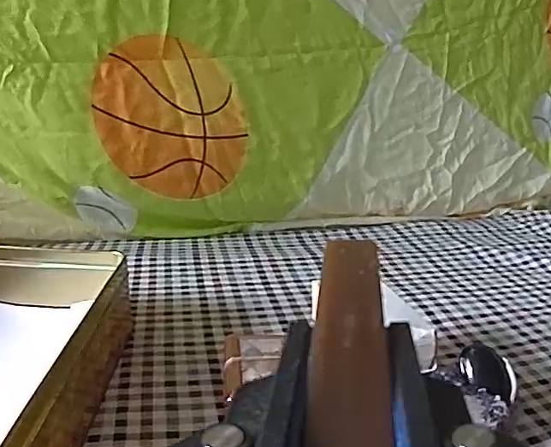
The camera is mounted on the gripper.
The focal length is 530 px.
- Is the long brown wooden brush at (x=348, y=392) nearer to the point the photo was taken from than the open gold tin at (x=21, y=375)? Yes or no?
- Yes.
- Say the depth of pixel (x=542, y=241).
- 53.7 cm.
- How much distance separates the camera from the checked cloth at (x=535, y=273)?
- 46.1 cm.
- What distance separates pixel (x=186, y=232) from the camera?
- 54.5 cm.
